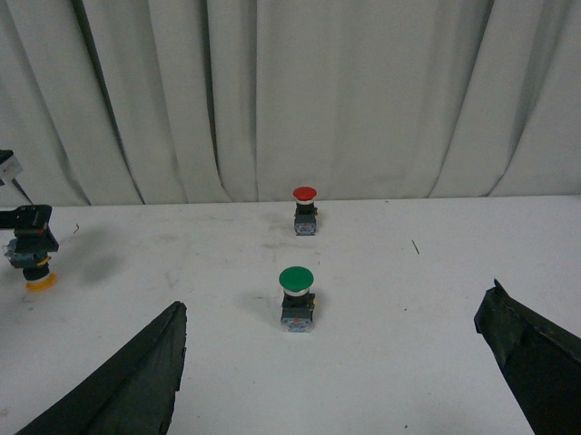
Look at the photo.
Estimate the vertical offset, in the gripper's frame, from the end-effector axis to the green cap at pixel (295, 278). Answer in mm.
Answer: Down 182 mm.
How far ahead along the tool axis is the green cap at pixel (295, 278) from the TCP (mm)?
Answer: Approx. 236 mm.
